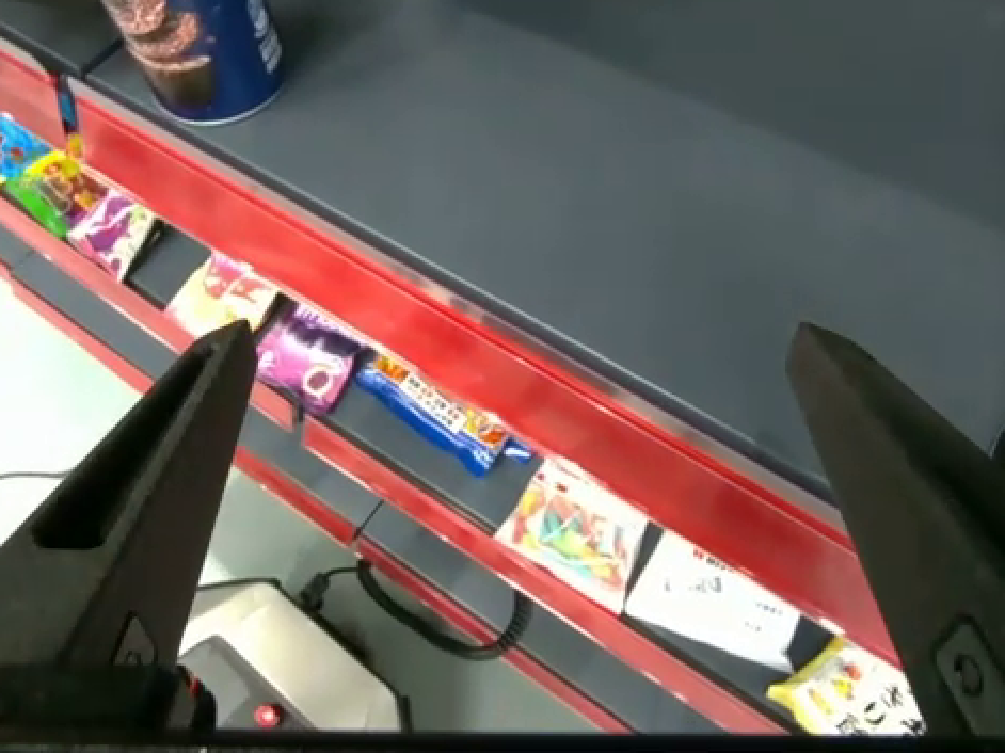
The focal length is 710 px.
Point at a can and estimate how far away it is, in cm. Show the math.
Pixel: (199, 30)
Edges: (131, 54), (280, 54)
Size in the image = 280 - 131 = 149 px
Physical size ~ 6.0 cm
Distance from the camera = focal length * physical size / size in the image = 710 * 6.0 / 149 = 28.6 cm
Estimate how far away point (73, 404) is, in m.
1.28
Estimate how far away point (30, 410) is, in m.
1.28
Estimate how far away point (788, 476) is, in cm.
23.4
